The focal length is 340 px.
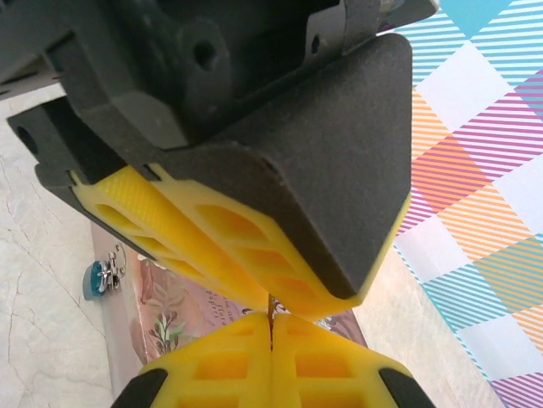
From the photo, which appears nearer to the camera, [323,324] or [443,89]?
[323,324]

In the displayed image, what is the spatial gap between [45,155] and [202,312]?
6.46 inches

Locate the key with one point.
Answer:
[271, 305]

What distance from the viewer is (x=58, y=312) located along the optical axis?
239 millimetres

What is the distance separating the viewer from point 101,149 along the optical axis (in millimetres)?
64

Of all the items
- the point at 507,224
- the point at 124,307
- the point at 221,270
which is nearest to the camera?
the point at 221,270

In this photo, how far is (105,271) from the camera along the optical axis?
218 millimetres

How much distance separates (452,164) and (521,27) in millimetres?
184

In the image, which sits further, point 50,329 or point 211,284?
point 50,329

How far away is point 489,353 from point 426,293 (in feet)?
0.396

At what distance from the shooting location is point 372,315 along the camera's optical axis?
436mm

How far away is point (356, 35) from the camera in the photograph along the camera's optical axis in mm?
64

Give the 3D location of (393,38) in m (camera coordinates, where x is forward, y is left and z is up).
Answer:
(0.072, -0.026, 0.035)

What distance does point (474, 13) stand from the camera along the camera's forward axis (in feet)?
1.454

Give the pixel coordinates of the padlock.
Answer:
[95,281]

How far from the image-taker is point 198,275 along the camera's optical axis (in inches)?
3.56

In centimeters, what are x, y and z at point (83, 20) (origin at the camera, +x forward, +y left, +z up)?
(3.2, 1.8, 1.8)

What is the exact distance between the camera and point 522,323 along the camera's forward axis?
1.595 ft

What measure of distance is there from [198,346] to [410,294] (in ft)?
1.651
